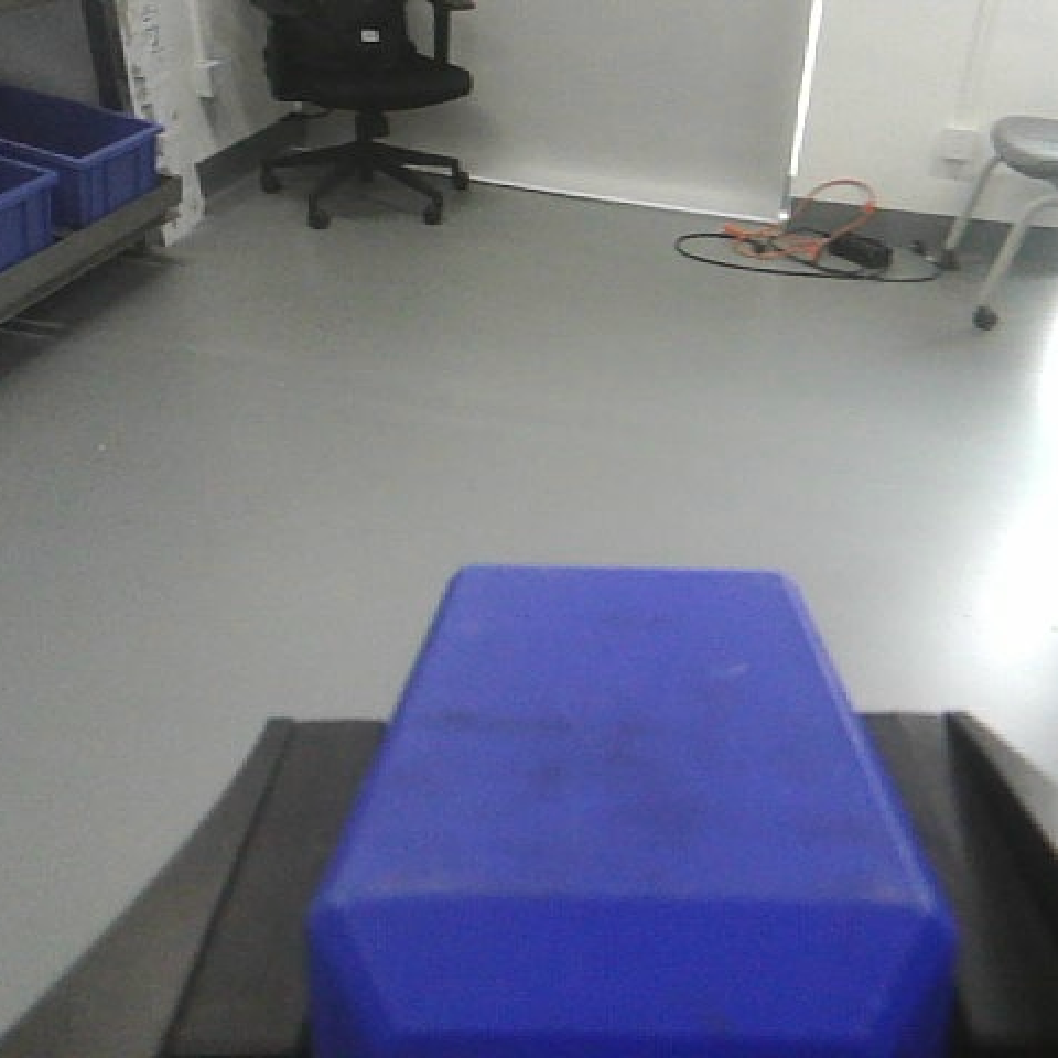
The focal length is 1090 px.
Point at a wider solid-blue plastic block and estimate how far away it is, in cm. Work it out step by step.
Location: (627, 843)
Endpoints: (355, 812), (900, 812)
Size in pixels = 900 - 355 = 545 px
Real size ≈ 4.0 cm
Depth = focal length * real size / size in pixels = 1090 * 4.0 / 545 = 8.0 cm
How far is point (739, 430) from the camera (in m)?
2.281
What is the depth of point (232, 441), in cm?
212.3
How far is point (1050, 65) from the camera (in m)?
3.010
